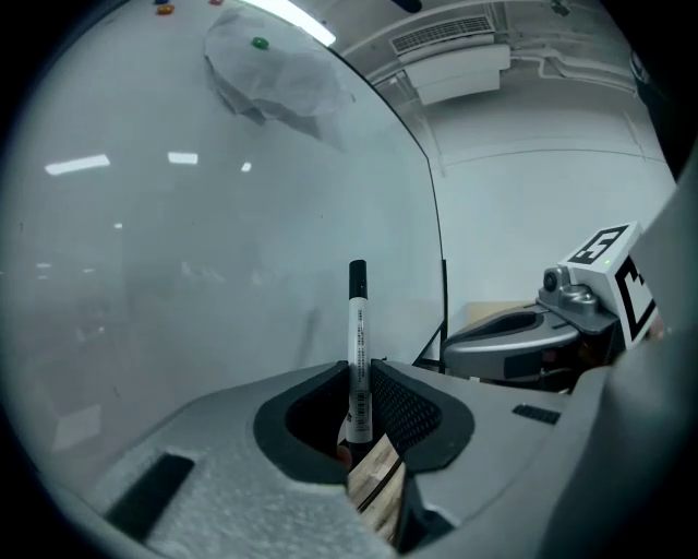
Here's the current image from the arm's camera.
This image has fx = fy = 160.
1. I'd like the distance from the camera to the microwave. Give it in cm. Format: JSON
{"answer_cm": null}
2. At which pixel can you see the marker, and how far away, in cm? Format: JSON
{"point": [357, 329], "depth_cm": 11.8}
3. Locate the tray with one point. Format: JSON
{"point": null}
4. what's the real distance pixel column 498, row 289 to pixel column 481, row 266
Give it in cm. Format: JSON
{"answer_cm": 26.5}
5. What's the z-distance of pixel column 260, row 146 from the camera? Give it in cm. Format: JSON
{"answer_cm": 14.1}
